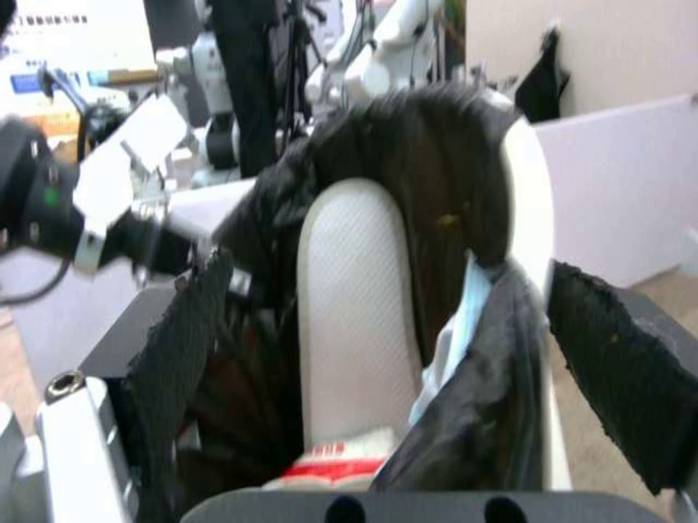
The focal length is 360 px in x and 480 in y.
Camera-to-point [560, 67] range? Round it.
Depth: 154cm.
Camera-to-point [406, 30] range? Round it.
Depth: 120cm.
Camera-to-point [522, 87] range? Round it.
Depth: 166cm.
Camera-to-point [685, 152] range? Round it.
Depth: 103cm.
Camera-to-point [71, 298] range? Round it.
Depth: 57cm.
